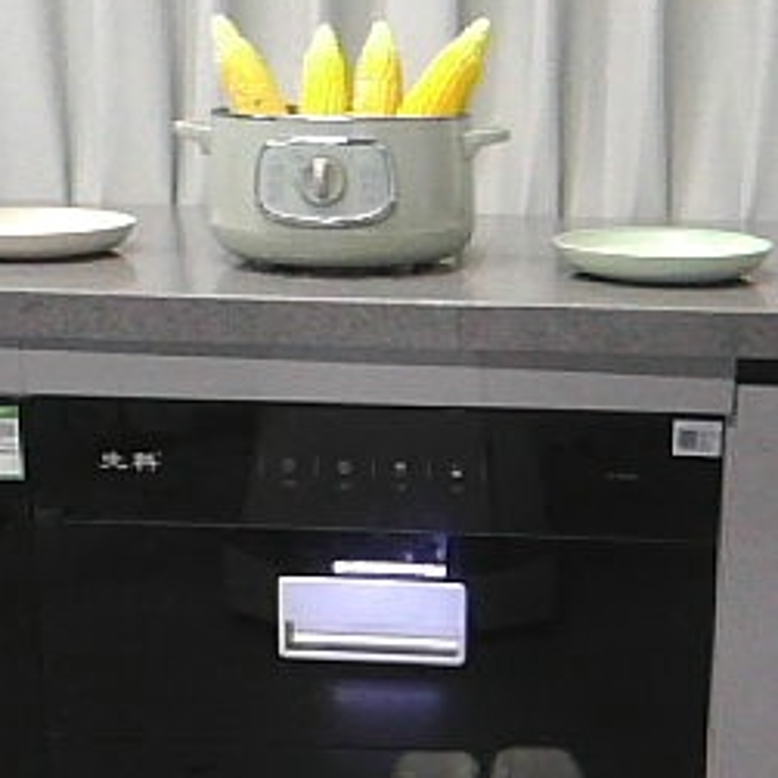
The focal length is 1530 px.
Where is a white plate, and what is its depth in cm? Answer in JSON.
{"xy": [4, 234], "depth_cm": 143.9}
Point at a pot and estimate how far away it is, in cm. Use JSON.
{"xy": [308, 190], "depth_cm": 129.3}
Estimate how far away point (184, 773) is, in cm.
137.5
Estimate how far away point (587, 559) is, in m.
1.296
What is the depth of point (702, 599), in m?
1.300
